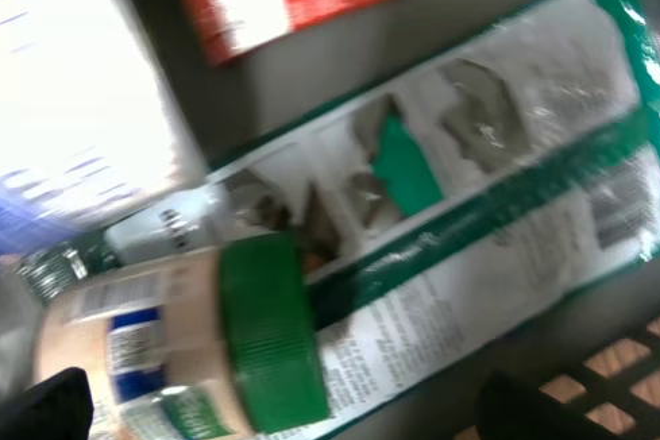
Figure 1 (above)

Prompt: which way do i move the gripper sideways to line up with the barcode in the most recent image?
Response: Left

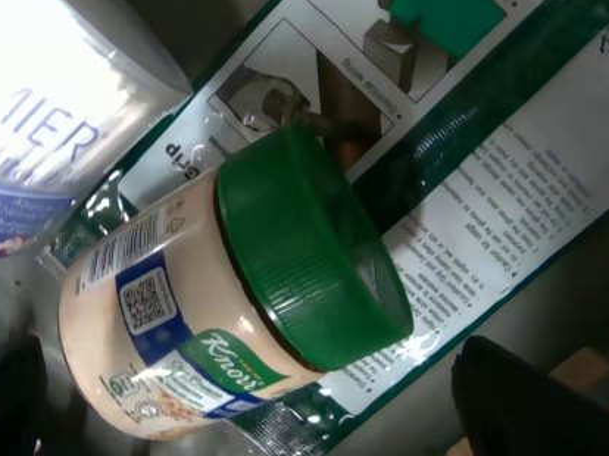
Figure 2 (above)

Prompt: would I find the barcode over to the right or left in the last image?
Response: Left

